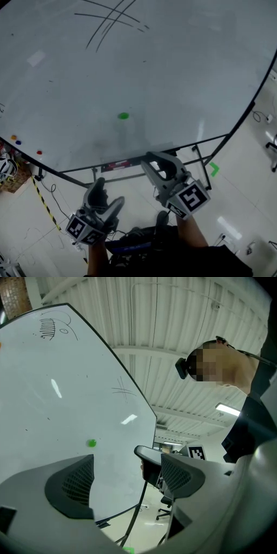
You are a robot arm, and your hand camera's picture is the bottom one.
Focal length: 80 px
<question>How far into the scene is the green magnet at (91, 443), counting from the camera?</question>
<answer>0.262 metres</answer>
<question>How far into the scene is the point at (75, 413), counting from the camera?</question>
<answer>0.225 metres</answer>
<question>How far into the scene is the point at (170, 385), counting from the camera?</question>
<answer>1.866 metres</answer>
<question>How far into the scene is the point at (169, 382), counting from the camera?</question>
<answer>1.821 metres</answer>
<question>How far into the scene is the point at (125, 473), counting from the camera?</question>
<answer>0.409 metres</answer>
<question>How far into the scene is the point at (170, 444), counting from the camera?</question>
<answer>4.899 metres</answer>
